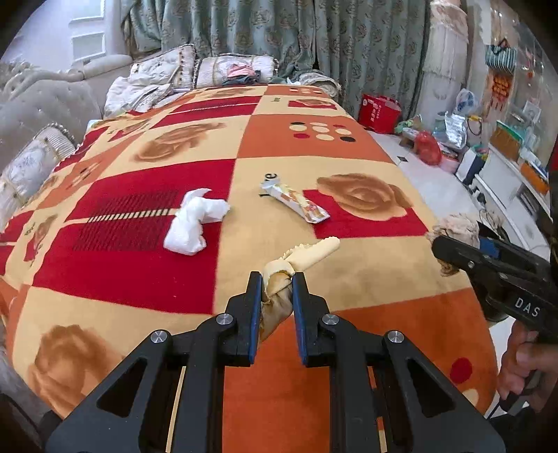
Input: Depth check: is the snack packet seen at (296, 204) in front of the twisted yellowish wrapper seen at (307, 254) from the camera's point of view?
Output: no
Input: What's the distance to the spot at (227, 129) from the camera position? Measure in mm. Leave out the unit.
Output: 445
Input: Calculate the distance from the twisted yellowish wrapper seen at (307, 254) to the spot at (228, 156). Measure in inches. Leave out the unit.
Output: 11.0
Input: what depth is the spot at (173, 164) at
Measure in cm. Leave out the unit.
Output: 34.2
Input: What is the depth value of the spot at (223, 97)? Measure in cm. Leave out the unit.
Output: 70.5
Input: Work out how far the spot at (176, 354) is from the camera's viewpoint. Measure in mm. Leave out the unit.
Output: 63
